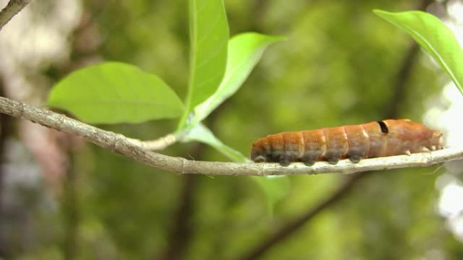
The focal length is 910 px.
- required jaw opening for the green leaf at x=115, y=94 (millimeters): 15
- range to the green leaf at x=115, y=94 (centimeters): 23.0
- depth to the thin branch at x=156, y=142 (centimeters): 20.6
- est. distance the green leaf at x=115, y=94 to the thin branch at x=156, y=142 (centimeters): 2.9
